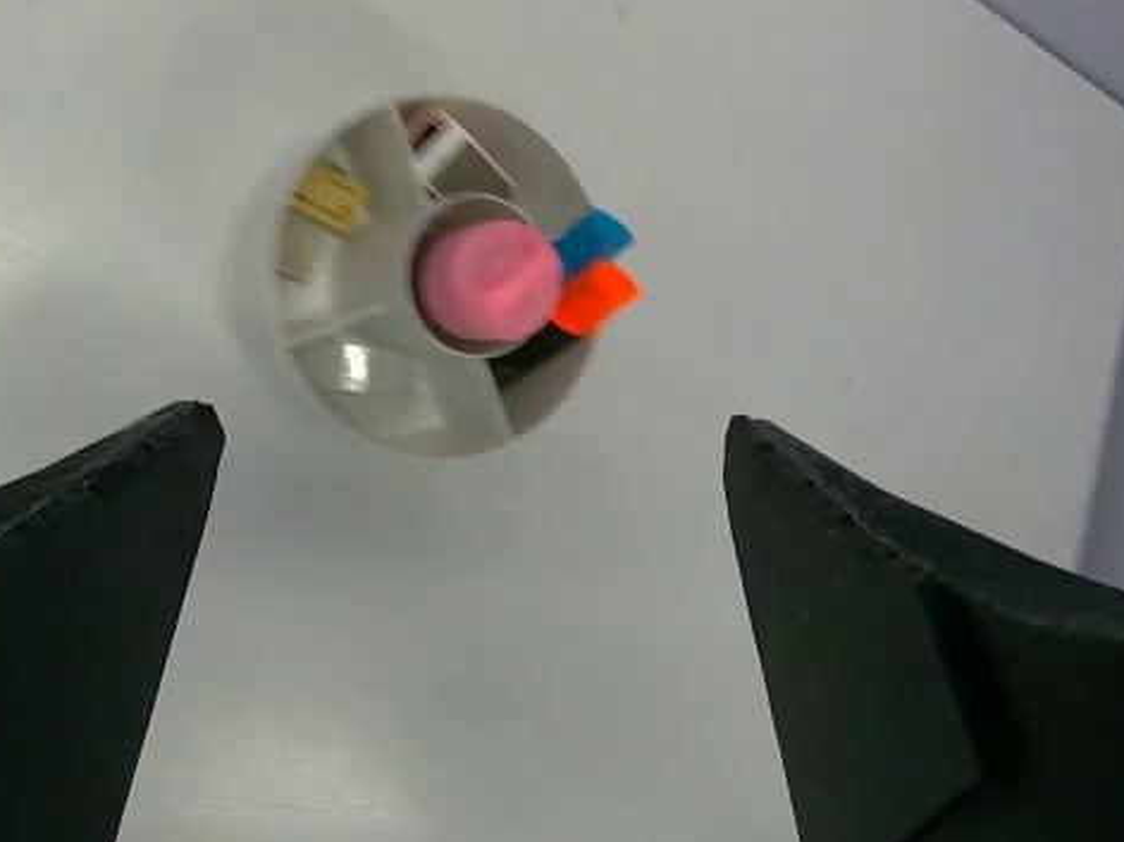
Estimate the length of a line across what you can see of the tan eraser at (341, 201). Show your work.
Physical size ≈ 3.0 cm
Opposite edges: (301, 179), (363, 213)
Size in pixels = √((363 − 301)² + (213 − 179)²) = 71 px
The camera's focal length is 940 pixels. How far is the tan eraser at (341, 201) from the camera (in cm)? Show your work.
Depth = focal length × physical size ÷ size in pixels = 940 × 3.0 ÷ 71 = 39.7 cm
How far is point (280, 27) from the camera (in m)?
0.437
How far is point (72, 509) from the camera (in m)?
0.104
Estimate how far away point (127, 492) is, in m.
0.118
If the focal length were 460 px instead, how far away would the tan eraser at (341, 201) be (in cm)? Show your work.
Depth = focal length × physical size ÷ size in pixels = 460 × 3.0 ÷ 71 = 19.4 cm
